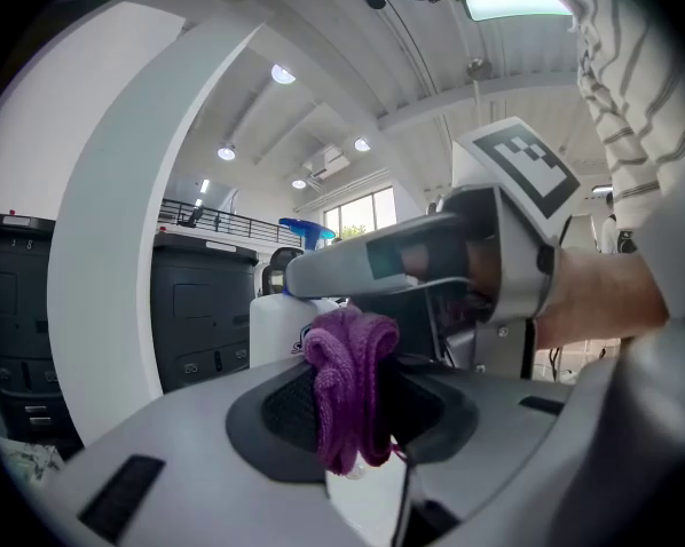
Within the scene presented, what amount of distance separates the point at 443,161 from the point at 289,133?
420.8 cm

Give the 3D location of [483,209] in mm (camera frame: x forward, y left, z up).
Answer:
(59, -61, 27)

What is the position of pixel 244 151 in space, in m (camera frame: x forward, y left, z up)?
(4.488, 3.188, 3.950)

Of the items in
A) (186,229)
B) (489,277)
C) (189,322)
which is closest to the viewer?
(489,277)

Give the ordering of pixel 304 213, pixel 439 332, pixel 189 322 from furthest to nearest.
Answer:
pixel 304 213 → pixel 189 322 → pixel 439 332

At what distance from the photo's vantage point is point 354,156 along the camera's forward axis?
5114 mm

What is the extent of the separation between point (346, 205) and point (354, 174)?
125.4cm

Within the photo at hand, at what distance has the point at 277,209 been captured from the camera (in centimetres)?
626.7

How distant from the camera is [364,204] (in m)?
5.816

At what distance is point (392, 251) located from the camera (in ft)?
0.251

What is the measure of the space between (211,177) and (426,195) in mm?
5825

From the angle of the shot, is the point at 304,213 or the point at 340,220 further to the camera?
the point at 304,213

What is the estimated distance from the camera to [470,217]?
0.213 feet

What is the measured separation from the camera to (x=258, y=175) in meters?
5.228

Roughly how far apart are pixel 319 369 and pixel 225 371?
779mm

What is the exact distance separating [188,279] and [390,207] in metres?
5.615

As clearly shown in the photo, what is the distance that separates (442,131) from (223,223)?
5759mm

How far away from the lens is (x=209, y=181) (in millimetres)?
4189

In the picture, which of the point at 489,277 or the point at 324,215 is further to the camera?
the point at 324,215

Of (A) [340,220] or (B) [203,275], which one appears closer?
(B) [203,275]

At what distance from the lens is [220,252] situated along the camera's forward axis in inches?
23.18

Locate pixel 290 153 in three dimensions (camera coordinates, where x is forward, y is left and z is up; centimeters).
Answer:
(485.3, 170.6, 390.0)

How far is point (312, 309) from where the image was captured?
0.109 m
